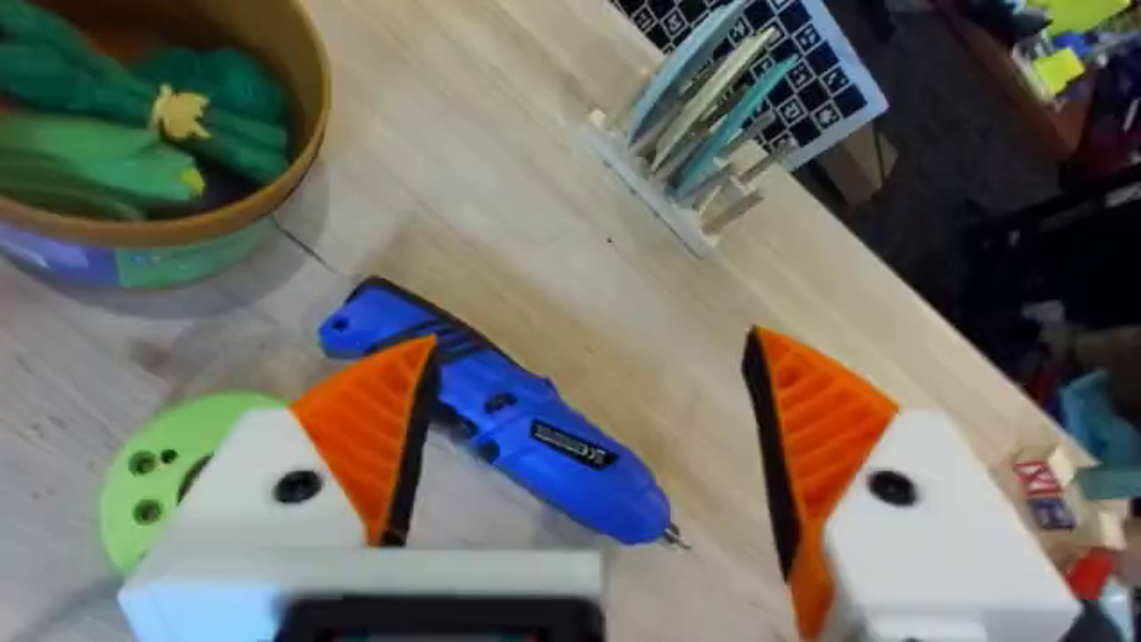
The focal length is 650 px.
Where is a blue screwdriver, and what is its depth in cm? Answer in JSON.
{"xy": [500, 414], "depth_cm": 32.0}
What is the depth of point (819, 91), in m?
1.343
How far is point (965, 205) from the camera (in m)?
2.432
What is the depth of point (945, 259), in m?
2.249
